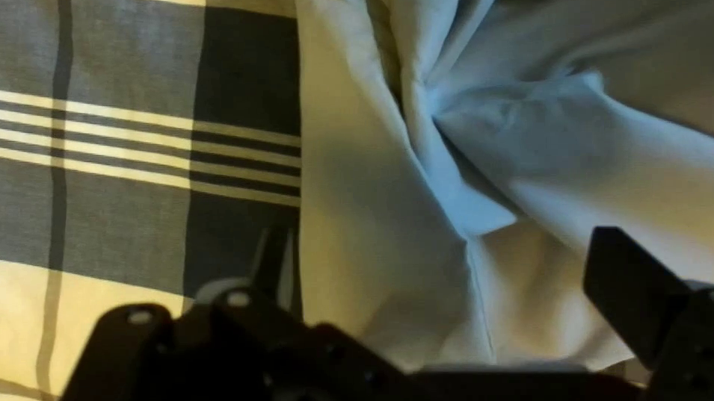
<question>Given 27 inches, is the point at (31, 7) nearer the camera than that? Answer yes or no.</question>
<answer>Yes.</answer>
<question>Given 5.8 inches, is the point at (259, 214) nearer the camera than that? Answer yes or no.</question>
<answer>No.</answer>
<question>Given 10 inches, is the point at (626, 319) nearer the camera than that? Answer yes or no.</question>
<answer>Yes.</answer>
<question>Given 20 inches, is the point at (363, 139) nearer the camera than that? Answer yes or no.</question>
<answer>Yes.</answer>
